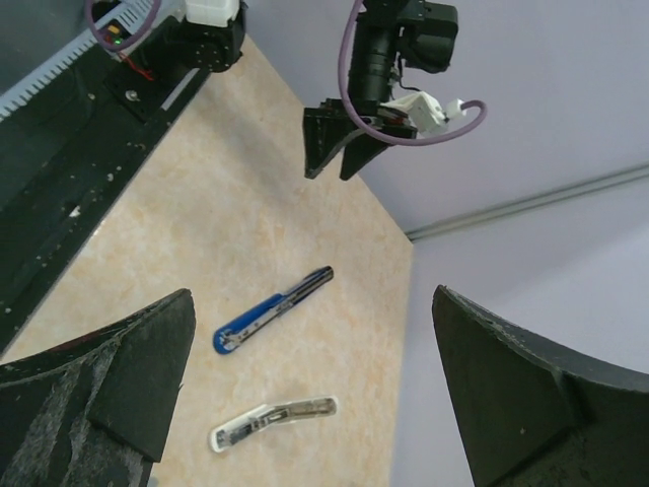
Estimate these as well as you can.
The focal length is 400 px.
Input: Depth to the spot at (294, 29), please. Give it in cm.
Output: roughly 79.4 centimetres
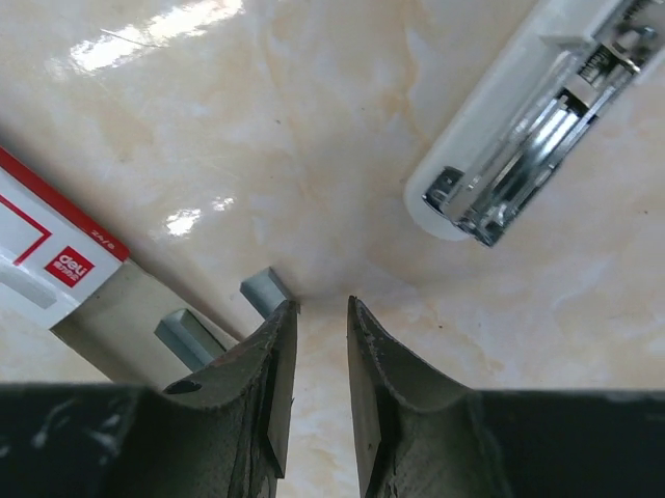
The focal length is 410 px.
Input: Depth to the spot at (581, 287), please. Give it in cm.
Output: roughly 16.2 centimetres
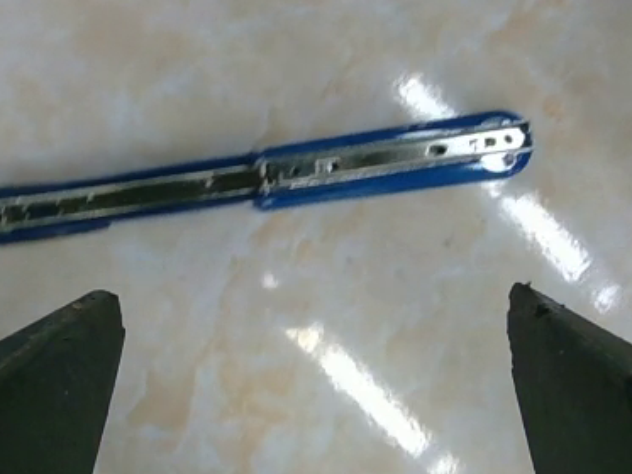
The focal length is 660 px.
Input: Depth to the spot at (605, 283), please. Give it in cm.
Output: roughly 37.0 centimetres
